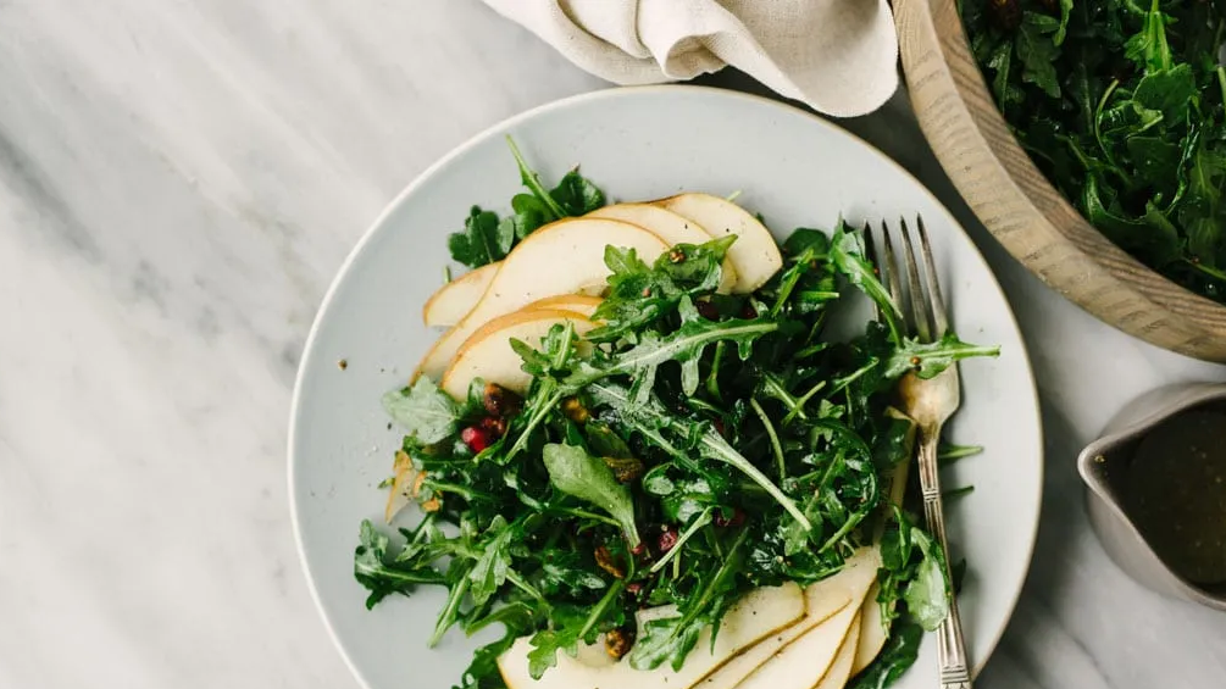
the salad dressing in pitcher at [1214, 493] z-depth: 44.9 cm
